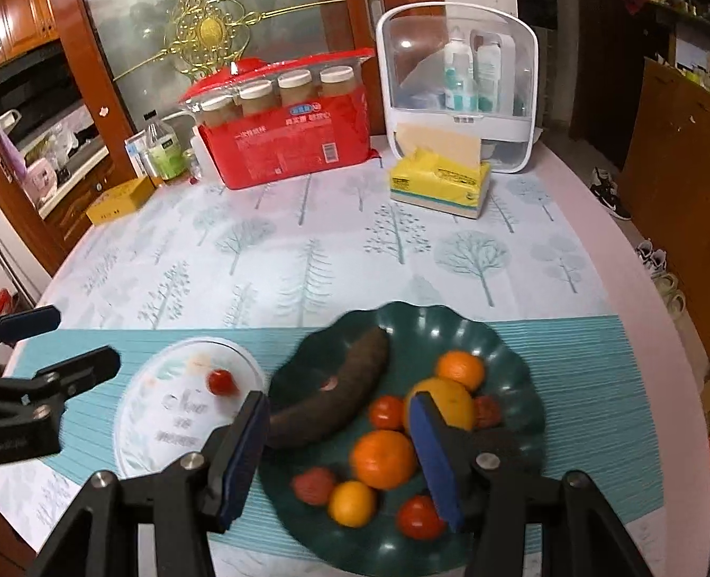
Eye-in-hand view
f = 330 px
camera range to the dark green scalloped plate near 507,377: 9.9 in
camera range to the large yellow citrus fruit near 449,399: 8.3 in
camera range to the spot at pixel 431,456: 3.4 in
camera range to the spot at pixel 427,542: 6.9 in
camera range to the tree-print cloth near 317,246: 16.8 in
camera range to the spot at pixel 464,98: 17.0 in
closer to viewer the yellow tissue pack near 438,182 vs the spot at pixel 487,281: The spot at pixel 487,281
